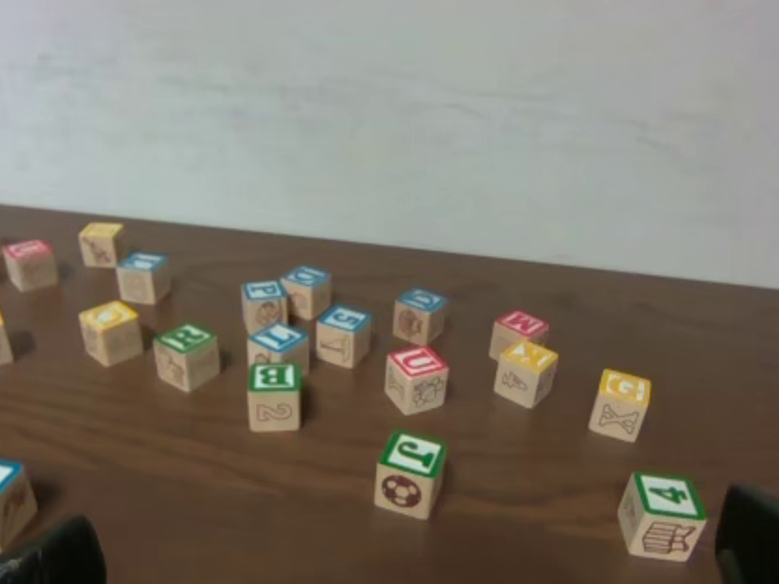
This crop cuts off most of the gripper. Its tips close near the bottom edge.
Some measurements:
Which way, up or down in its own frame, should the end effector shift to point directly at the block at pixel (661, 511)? down
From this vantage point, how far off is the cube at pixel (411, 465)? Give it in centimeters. 31.1 centimeters
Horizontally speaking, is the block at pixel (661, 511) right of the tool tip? yes
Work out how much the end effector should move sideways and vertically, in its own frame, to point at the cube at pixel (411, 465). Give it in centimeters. right by 0.9 centimeters, down by 11.9 centimeters
